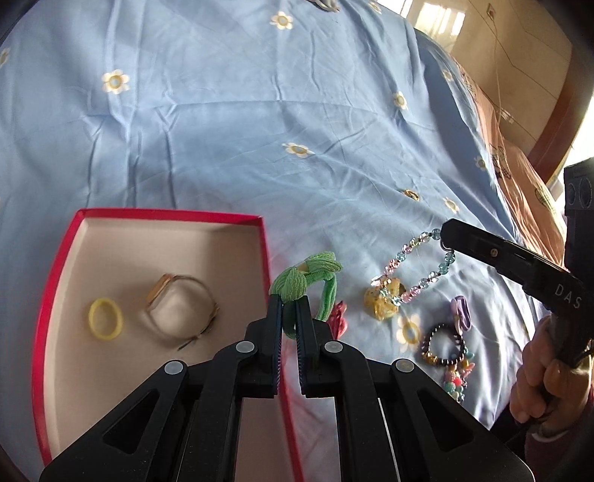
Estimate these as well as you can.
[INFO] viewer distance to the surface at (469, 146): 49.9 cm
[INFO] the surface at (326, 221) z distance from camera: 27.3 cm
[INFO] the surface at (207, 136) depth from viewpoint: 31.3 cm
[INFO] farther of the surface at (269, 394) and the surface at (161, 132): The surface at (161, 132)
